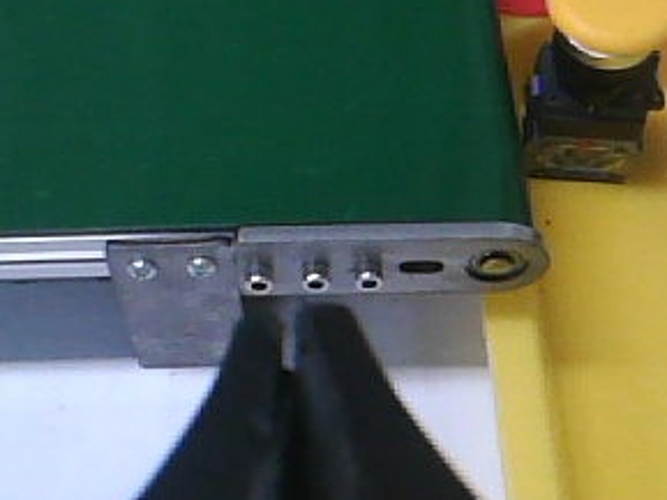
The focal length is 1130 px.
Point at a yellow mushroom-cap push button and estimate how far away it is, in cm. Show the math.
Location: (615, 8)
Endpoints: (537, 55), (655, 78)
Size in pixels = √((655 − 537)² + (78 − 55)²) = 120 px
Real size ≈ 3.7 cm
Distance from the camera = focal length × real size ÷ size in pixels = 1130 × 3.7 ÷ 120 = 34.8 cm
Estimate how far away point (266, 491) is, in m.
0.08
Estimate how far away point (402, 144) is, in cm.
30.7
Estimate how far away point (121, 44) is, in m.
0.33
